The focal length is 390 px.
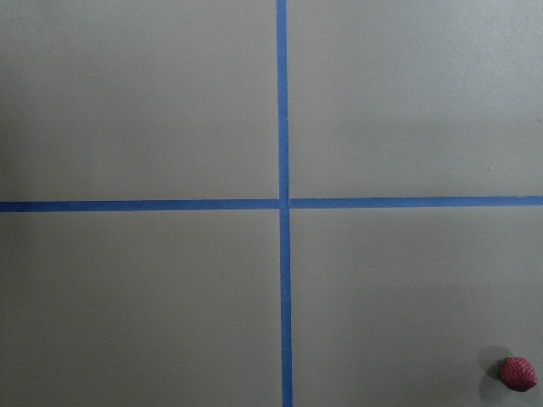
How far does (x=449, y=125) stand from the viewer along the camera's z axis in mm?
392

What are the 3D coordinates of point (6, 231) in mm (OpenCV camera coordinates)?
(-255, 25, 378)

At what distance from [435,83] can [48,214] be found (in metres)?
0.400

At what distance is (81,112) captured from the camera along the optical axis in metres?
0.384

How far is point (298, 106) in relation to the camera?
389mm

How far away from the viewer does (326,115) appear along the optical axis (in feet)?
1.277

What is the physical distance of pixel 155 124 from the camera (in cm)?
38.5

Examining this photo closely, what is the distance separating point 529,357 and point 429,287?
0.396 ft

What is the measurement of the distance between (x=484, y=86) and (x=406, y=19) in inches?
4.06

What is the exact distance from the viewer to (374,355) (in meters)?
0.382

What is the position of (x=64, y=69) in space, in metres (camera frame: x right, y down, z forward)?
(-0.202, -0.134, 0.385)

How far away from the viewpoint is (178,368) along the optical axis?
0.378m

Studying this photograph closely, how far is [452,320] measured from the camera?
15.17 inches

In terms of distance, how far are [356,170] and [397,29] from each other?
14.8cm

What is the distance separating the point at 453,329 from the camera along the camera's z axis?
1.263ft

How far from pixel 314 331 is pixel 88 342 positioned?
0.710ft

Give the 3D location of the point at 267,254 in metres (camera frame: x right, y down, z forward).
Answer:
(-0.004, 0.048, 0.383)

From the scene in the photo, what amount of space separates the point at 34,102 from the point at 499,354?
0.516m
